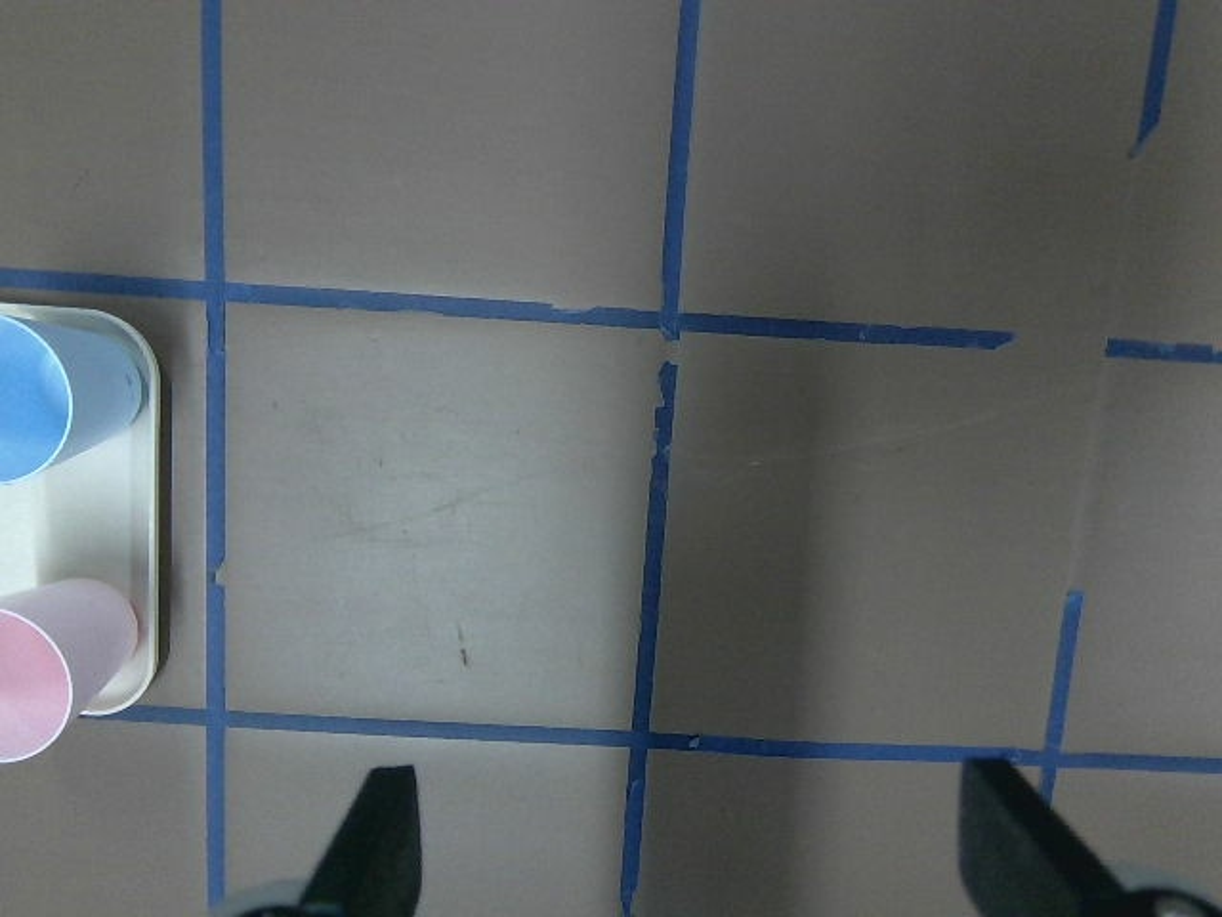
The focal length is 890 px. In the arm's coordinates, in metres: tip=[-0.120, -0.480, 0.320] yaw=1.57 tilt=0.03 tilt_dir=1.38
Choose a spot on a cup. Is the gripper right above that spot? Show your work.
Cup: pixel (65, 631)
Going straight down, the gripper lands at: (626, 495)
Error right in the picture ~ -0.270 m
Error up in the picture ~ -0.047 m
Picture right, in the arm's axes = (cos(yaw), sin(yaw)) = (cos(1.57), sin(1.57)) = (0.001, 1.000)
Picture up, in the arm's axes = (-sin(yaw), cos(yaw)) = (-1.000, 0.001)
Move = error right * picture right + error up * picture up = -0.270 * (0.001, 1.000) + (-0.047) * (-1.000, 0.001) = (0.047, -0.270) m
Target = tip + move = (-0.120, -0.480) + (0.047, -0.270) = (-0.073, -0.750) m
Length of the move = sqrt(0.047**2 + (-0.270)**2) = 0.274 m
Lined up (within 0.02 m)? 0.274 >= 0.02, so no
